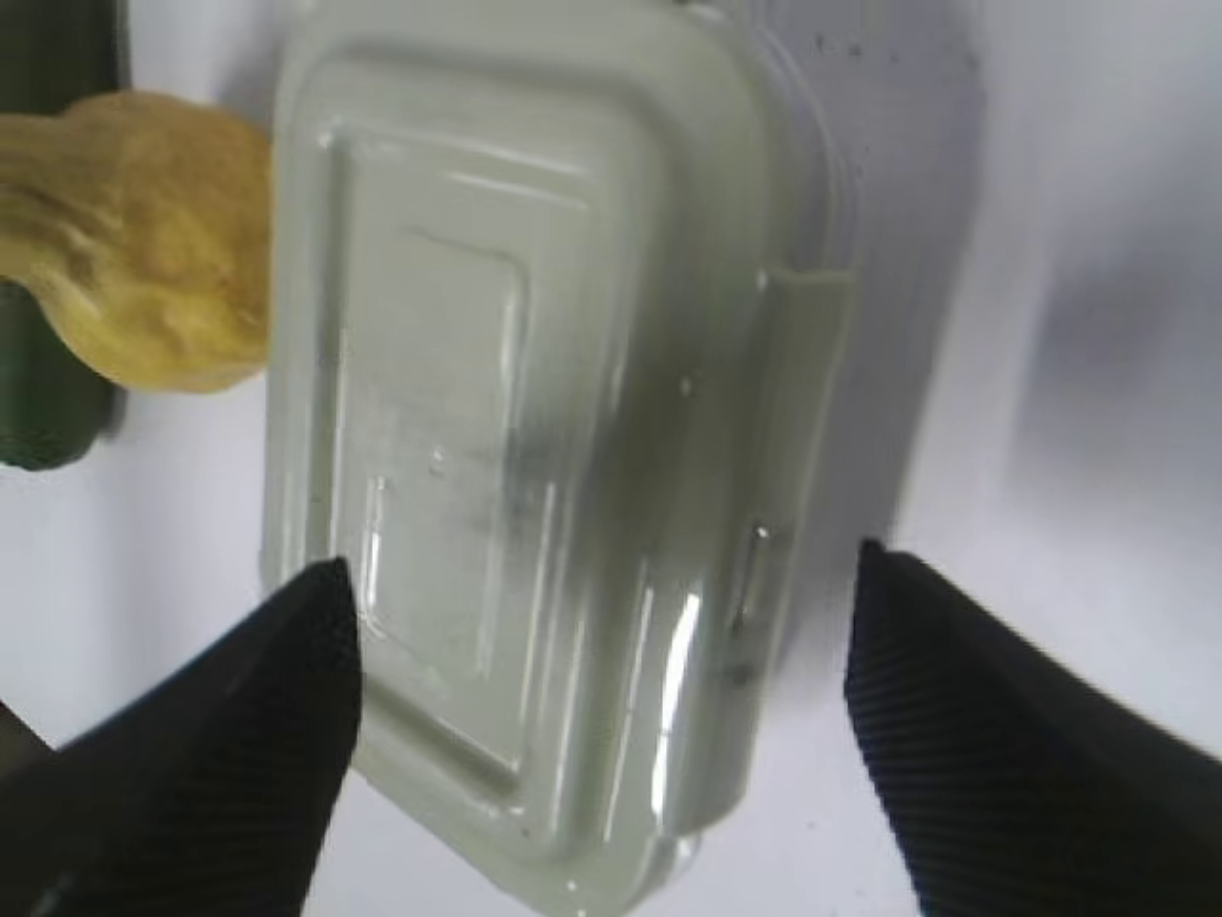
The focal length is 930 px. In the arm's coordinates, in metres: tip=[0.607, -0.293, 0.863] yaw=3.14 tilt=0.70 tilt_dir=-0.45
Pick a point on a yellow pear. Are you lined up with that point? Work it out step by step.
Yellow pear: at (138, 191)
Where the gripper would land, going straight down: (656, 596)
Offset right in the image: about -0.140 m
Offset up in the image: about 0.065 m
Image right, in the arm's axes = (cos(yaw), sin(yaw)) = (cos(3.14), sin(3.14)) = (-1.000, 0.002)
Image up, in the arm's axes = (-sin(yaw), cos(yaw)) = (-0.002, -1.000)
Move = offset right * image right + offset up * image up = -0.140 * (-1.000, 0.002) + 0.065 * (-0.002, -1.000) = (0.140, -0.065) m
New position = tip + move = (0.607, -0.293) + (0.140, -0.065) = (0.747, -0.358) m
Length of the move = sqrt(0.140^2 + (-0.065)^2) = 0.154 m
Lined up (within 0.02 m)? 0.154 >= 0.02, so no
